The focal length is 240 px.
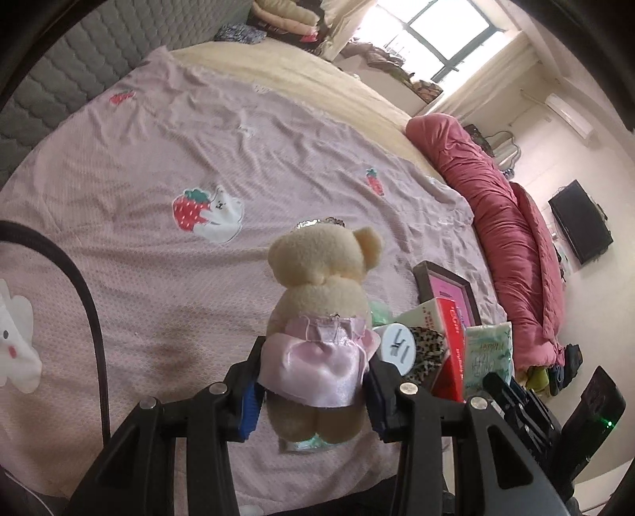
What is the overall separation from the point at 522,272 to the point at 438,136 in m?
0.73

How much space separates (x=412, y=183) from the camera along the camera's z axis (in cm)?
67.1

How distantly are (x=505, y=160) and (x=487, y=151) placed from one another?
29.5 cm

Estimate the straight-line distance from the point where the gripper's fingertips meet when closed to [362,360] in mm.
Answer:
43

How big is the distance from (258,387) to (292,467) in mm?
176

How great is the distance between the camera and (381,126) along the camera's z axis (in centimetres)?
86.6

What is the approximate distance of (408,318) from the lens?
1.065 feet

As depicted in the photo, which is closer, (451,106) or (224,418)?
(224,418)

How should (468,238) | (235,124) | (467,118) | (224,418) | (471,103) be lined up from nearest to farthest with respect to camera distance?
1. (224,418)
2. (235,124)
3. (468,238)
4. (471,103)
5. (467,118)

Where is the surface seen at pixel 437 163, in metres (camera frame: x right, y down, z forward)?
(0.606, -0.560, 1.001)

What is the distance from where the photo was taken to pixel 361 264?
114 mm

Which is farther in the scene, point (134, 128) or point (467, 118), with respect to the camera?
point (467, 118)

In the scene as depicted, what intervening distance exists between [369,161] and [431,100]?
112.97 inches

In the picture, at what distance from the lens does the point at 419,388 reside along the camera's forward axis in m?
0.08

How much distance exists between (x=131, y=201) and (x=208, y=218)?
102 mm

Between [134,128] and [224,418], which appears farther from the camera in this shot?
[134,128]

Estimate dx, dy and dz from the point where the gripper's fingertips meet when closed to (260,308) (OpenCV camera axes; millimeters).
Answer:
(-57, -1, 122)

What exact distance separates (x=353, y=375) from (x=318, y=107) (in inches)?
29.58

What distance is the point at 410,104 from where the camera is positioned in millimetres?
2317

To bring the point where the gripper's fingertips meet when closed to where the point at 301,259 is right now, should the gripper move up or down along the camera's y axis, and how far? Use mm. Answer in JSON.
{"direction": "up", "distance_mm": 42}

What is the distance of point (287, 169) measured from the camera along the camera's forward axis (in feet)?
1.28

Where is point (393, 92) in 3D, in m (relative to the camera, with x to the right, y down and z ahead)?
(0.946, -2.228, 2.201)

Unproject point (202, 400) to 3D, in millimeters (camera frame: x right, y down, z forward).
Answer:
(-39, 42, 70)

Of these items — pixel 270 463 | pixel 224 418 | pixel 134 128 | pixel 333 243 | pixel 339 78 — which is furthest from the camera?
pixel 339 78

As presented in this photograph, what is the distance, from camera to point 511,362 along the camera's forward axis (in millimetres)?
168

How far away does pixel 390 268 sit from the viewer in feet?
1.37

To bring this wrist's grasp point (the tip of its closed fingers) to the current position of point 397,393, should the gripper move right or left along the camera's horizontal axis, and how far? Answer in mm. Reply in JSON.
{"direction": "right", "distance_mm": 30}
